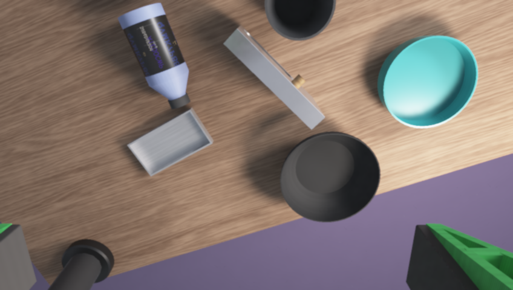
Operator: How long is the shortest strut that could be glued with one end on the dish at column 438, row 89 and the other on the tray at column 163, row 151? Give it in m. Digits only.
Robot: 0.268
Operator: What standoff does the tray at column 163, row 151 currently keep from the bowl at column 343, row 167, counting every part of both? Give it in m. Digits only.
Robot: 0.117
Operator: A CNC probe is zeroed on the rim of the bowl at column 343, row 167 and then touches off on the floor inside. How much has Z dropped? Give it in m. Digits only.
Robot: 0.044
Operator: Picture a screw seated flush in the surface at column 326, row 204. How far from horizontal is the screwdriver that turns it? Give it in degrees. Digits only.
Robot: 42
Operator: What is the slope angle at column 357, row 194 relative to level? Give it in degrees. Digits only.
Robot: 56
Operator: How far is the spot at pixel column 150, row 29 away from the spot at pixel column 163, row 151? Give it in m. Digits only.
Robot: 0.203
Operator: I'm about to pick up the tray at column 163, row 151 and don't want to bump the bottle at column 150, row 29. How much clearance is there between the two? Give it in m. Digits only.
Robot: 0.015
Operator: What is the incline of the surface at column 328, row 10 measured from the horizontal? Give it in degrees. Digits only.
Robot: 80
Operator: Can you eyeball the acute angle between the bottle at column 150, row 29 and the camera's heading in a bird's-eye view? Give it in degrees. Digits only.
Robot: 19
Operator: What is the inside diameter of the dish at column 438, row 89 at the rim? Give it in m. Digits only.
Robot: 0.128
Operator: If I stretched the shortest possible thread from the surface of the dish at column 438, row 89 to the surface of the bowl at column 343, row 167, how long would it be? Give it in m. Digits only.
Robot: 0.057
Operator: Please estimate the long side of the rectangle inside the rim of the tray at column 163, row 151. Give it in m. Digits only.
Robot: 0.115
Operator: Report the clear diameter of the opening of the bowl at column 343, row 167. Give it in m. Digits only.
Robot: 0.150
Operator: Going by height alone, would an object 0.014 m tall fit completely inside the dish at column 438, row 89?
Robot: Yep
